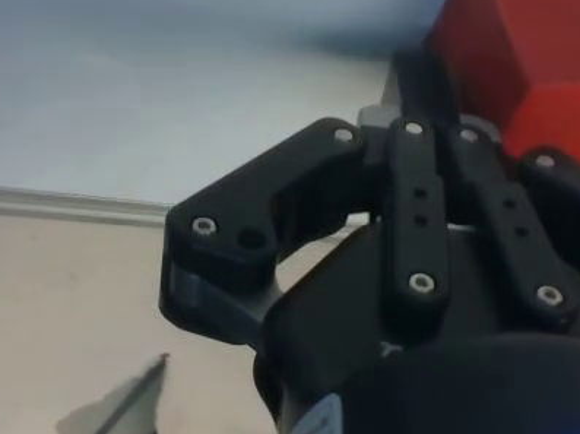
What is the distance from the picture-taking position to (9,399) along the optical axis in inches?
19.44

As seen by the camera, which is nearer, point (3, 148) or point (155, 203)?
point (3, 148)

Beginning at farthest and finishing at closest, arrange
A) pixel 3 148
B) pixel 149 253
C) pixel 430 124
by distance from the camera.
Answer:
pixel 149 253, pixel 3 148, pixel 430 124

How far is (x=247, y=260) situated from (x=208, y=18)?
0.121 metres

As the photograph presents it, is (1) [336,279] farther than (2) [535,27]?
No

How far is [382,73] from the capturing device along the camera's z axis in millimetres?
290

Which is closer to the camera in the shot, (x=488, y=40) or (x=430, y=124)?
(x=430, y=124)

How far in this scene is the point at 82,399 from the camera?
515mm

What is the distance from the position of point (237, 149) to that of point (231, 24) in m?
0.066

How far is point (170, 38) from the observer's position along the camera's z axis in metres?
0.259

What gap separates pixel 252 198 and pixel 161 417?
0.393 meters

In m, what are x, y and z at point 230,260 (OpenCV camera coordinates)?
(-0.010, 0.008, 0.153)

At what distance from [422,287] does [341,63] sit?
154 mm

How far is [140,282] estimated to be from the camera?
0.401 m

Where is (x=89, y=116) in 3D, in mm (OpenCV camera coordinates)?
(-64, -32, 285)

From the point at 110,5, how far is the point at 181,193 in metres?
0.104

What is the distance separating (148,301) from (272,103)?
6.26 inches

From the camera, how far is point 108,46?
258 mm

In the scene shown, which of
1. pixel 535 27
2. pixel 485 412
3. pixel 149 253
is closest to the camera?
pixel 485 412

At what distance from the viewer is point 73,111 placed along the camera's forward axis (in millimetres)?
281

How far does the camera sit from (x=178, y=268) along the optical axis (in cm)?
15.9

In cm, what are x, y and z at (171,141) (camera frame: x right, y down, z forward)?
(-4.0, -2.6, 30.3)

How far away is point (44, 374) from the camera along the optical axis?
475mm
